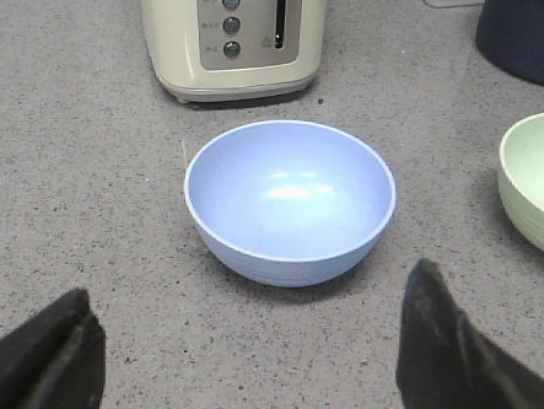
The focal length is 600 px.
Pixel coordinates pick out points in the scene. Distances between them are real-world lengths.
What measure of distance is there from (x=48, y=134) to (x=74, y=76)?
9.0 cm

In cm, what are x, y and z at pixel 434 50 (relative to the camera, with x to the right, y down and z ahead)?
(16.5, -15.6, 61.8)

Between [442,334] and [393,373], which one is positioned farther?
[393,373]

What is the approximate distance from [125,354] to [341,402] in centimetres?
12.6

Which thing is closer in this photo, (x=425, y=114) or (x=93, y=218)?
(x=93, y=218)

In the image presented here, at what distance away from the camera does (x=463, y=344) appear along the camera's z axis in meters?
0.092

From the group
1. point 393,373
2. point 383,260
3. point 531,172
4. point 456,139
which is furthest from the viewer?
point 456,139

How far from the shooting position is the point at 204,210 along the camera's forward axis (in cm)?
39.5

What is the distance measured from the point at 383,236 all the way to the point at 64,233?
22.3 cm

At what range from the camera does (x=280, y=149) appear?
1.429 ft

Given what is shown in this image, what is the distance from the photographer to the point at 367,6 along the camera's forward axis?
0.687m

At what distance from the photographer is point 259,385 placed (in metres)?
0.337

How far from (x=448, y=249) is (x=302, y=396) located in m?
0.153

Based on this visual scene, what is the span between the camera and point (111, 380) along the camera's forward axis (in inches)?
13.25

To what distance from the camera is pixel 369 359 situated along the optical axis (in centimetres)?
35.1

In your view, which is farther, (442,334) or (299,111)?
(299,111)

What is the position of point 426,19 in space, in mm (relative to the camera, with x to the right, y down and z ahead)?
(170, -204, 668)

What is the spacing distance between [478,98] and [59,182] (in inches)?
14.61

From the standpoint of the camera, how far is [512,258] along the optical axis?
410 millimetres

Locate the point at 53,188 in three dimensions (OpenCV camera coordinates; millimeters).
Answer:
(-164, -12, 451)

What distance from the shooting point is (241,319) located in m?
0.369

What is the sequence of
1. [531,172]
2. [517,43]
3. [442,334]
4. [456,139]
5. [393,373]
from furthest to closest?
1. [517,43]
2. [456,139]
3. [531,172]
4. [393,373]
5. [442,334]

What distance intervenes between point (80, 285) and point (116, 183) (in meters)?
0.100
